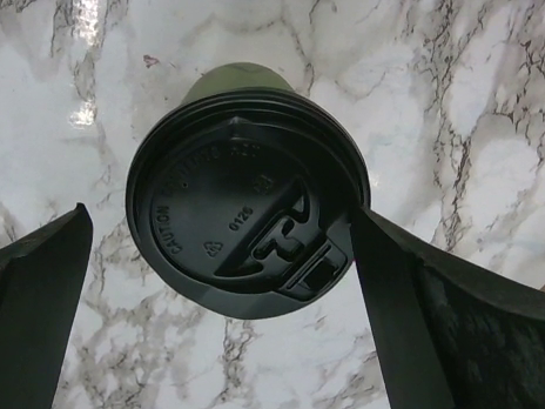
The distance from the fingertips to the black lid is 1.6 cm.
